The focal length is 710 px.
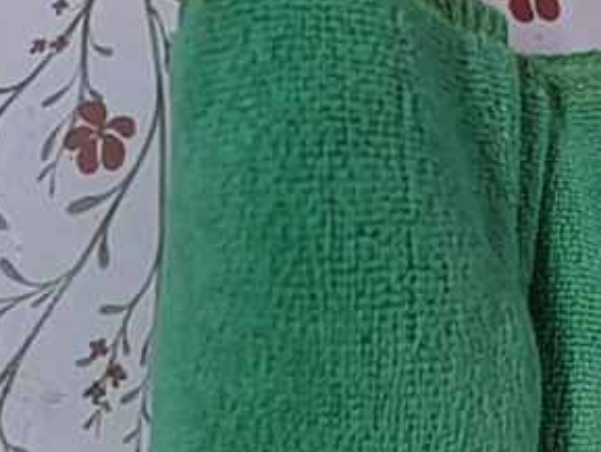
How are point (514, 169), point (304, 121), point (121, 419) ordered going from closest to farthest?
point (304, 121), point (514, 169), point (121, 419)

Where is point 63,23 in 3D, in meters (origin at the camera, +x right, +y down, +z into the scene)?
(-0.052, -0.045, 0.146)

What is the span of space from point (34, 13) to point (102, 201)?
4.8 cm

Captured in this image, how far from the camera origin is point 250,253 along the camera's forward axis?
0.267 feet

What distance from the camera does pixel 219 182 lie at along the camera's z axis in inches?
3.26

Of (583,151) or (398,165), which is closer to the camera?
(398,165)

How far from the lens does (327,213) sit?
0.266ft

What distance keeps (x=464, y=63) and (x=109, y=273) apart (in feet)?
0.256

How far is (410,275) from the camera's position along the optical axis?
0.083m

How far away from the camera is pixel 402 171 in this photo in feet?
0.270

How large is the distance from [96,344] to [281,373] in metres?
0.063

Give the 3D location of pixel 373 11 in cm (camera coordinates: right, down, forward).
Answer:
(0.9, -2.5, 8.1)

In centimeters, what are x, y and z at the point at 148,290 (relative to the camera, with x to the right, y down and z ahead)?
(-2.9, 1.2, 13.3)

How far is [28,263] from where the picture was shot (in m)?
0.135

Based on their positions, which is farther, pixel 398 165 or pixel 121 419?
pixel 121 419

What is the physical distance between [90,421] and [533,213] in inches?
3.54

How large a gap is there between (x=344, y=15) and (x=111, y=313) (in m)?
0.078

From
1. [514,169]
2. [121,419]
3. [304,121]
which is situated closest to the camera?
[304,121]

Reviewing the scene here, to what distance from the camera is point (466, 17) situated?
0.316 ft

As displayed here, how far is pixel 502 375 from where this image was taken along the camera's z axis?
89 mm

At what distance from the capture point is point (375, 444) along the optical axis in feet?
0.267

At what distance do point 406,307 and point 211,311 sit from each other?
0.91 inches

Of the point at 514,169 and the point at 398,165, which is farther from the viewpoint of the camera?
the point at 514,169
